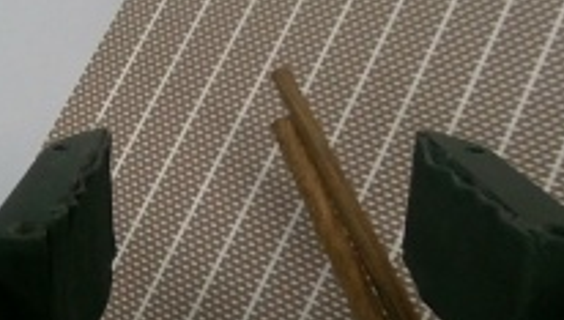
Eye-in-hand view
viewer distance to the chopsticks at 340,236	0.109 m
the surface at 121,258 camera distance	0.159 m
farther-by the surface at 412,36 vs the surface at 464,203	0.077 m
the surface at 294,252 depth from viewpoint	0.154 m
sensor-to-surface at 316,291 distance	0.151 m
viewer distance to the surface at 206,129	0.164 m
